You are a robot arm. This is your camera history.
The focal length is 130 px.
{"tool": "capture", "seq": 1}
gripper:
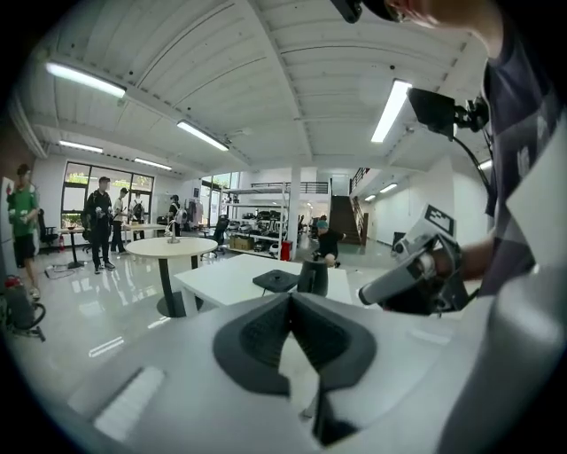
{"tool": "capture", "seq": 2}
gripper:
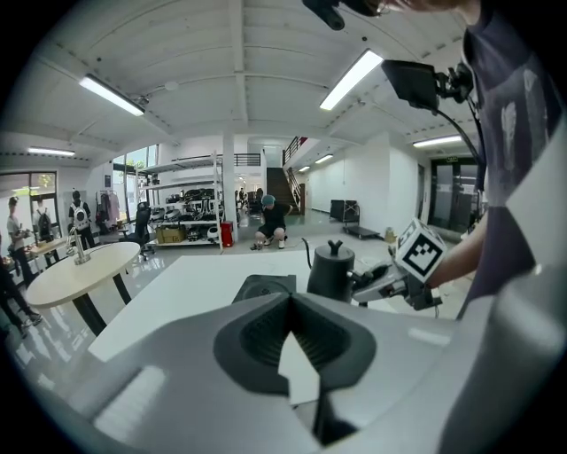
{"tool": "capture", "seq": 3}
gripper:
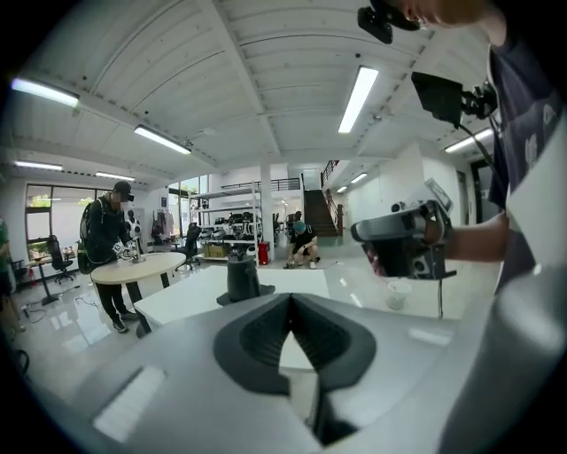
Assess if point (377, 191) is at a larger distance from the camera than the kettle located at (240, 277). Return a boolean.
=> true
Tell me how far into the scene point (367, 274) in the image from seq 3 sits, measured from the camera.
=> Looks like 2.15 m.
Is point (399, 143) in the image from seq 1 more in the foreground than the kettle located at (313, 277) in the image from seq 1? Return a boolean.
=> false
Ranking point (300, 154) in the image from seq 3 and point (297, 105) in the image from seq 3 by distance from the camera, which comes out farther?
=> Probably point (300, 154) in the image from seq 3.
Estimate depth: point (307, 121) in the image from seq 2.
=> Looks like 2.64 m.
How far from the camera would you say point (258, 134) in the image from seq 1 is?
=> About 2.49 m from the camera.
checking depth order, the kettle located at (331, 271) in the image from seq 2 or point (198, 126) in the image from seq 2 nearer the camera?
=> The closer one is the kettle located at (331, 271) in the image from seq 2.
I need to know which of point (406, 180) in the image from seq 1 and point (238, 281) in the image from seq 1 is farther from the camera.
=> The farther one is point (406, 180) in the image from seq 1.
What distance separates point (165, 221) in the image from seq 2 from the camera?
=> That's 2.24 m.
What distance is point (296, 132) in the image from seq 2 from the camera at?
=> Estimated at 2.80 m.
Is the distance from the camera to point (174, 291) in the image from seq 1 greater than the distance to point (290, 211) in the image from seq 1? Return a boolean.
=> false
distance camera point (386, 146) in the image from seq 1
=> Around 2.27 m.
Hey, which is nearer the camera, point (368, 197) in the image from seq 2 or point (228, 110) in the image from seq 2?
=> Point (228, 110) in the image from seq 2.
